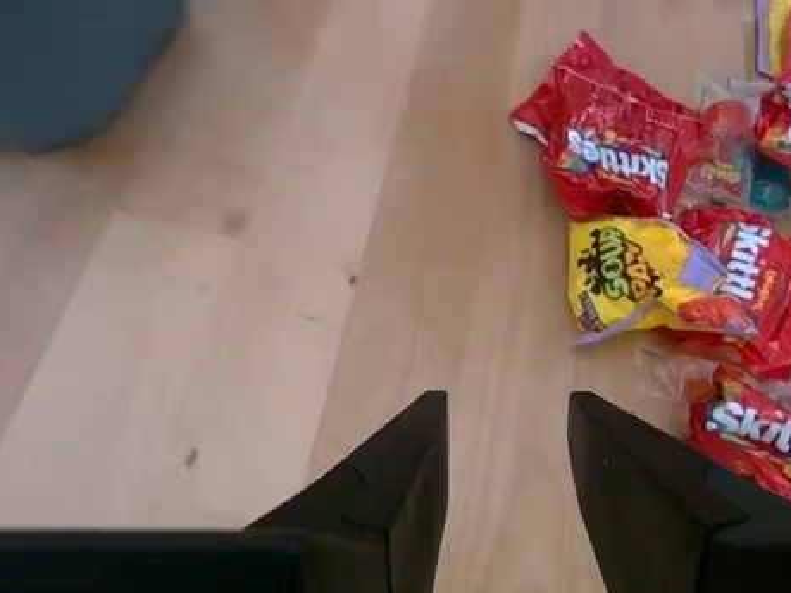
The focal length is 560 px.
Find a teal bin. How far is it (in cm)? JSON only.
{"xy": [30, 66], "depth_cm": 16.8}
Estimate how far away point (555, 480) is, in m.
0.209
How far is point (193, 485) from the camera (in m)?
0.180
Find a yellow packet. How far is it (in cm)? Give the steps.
Location: (647, 276)
Opposite edges: (568, 281), (725, 273)
Size in pixels = √((725 − 568)² + (281 − 273)²) = 157 px
Actual size ≈ 6.4 cm
Depth = focal length × actual size ÷ size in pixels = 560 × 6.4 ÷ 157 = 22.8 cm
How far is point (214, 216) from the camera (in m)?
0.216
